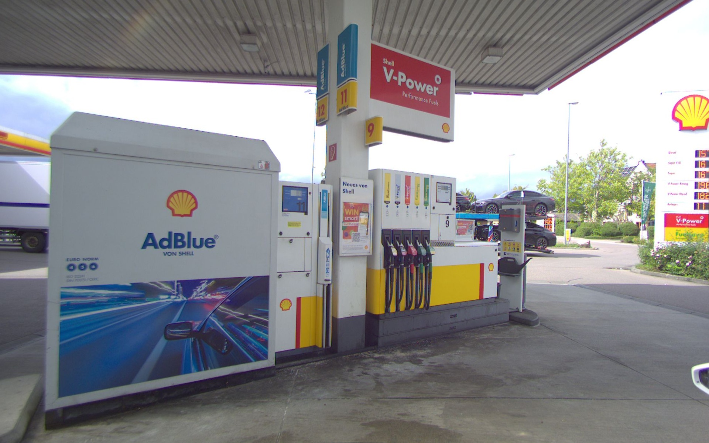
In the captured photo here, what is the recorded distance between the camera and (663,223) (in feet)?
48.9

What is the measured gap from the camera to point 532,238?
2066 centimetres

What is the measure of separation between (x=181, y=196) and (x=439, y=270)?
3.34m

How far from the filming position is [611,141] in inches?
2318

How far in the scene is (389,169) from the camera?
4.49 meters

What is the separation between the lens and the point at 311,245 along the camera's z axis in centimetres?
396

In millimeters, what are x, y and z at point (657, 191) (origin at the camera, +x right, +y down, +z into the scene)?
(12335, -1273, 14909)

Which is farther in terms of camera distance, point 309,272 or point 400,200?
point 400,200

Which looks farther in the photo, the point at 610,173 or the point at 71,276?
the point at 610,173

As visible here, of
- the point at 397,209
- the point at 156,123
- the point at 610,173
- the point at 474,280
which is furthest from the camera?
the point at 610,173

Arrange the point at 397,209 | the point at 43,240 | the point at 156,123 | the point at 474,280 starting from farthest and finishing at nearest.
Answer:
the point at 474,280, the point at 397,209, the point at 156,123, the point at 43,240

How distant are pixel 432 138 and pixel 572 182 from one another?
63.8m

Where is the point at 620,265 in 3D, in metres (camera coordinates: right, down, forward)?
(11.48, 1.75, 15.86)

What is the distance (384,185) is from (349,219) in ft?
2.07

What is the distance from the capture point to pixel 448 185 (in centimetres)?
508

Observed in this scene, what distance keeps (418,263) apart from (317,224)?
148 centimetres

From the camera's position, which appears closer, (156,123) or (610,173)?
(156,123)

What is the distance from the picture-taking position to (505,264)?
612 centimetres

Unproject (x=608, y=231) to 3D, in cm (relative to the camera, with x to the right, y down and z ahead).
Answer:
(3454, 99, 4997)

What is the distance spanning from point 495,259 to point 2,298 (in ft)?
30.0

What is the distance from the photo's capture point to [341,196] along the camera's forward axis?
417cm

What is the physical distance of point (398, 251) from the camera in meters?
4.38

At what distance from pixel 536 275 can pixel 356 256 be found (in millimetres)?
9283
